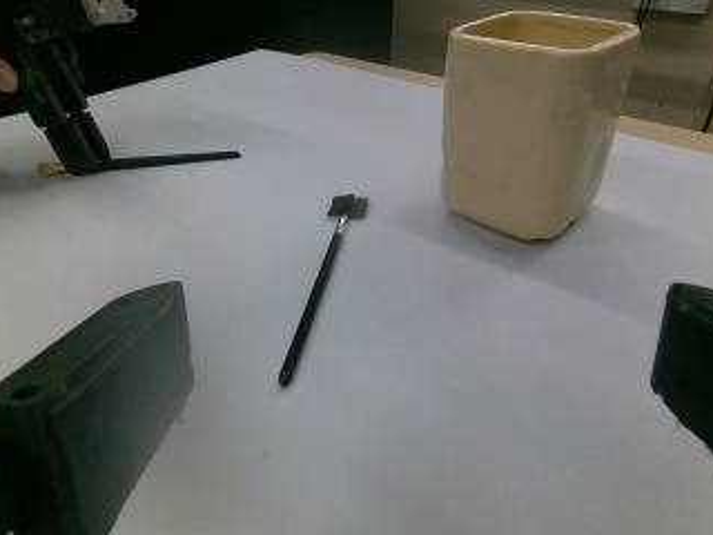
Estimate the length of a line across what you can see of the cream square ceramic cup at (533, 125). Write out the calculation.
Real size ≈ 9.5 cm
Endpoints: (444, 114), (614, 135)
Size in pixels = sqrt((614 - 444)^2 + (135 - 114)^2) = 171 px
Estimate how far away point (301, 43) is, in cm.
116.2
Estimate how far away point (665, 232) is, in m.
0.294
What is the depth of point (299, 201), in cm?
33.6
